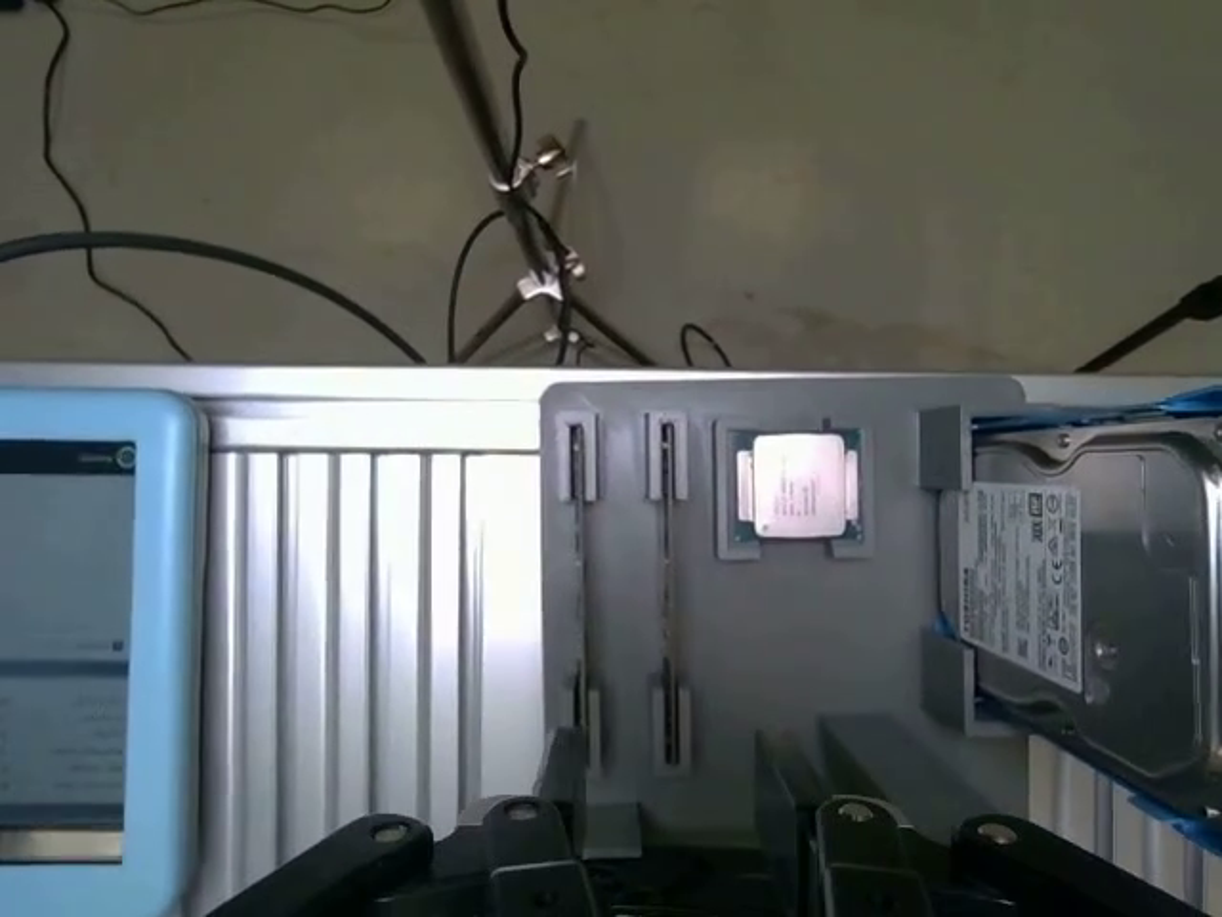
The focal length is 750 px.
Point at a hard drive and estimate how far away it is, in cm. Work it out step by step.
Location: (1079, 593)
Edges: (1080, 428), (1080, 757)
Span in pixels = 757 − 428 = 329 px
Real span ≈ 10.0 cm
Depth = focal length × real span / span in pixels = 750 × 10.0 / 329 = 22.8 cm
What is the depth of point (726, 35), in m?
1.20
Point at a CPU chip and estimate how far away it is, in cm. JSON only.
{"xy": [797, 484], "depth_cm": 30.5}
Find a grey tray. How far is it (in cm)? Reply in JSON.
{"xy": [800, 648], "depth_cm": 31.8}
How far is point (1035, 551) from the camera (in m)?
0.24
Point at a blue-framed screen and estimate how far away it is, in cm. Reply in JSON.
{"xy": [77, 633], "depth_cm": 29.3}
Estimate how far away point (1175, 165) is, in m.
1.21
